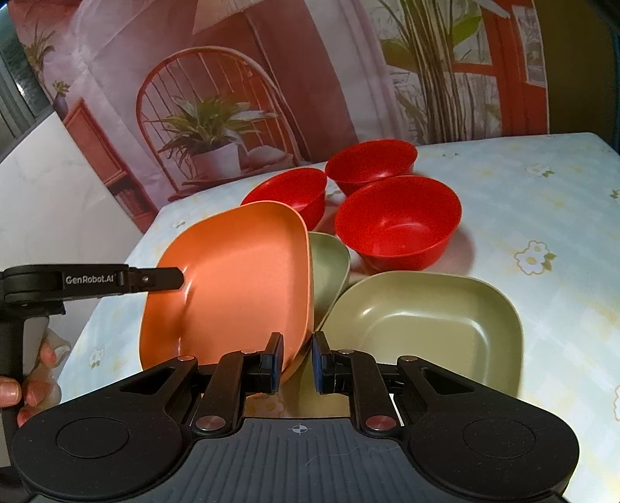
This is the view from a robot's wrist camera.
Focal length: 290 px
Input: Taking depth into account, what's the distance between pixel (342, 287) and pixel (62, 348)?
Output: 106 centimetres
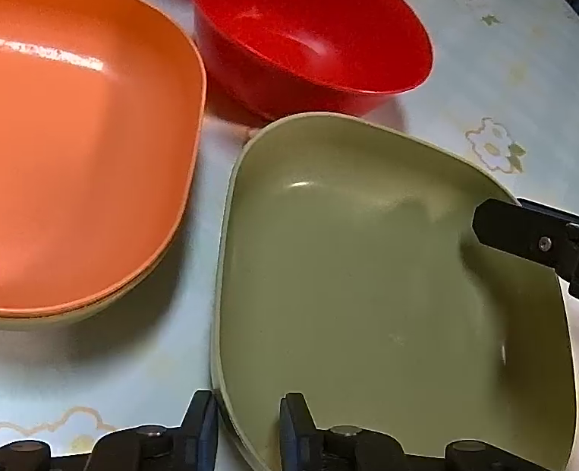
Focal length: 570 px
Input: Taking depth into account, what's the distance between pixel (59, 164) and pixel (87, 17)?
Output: 6 centimetres
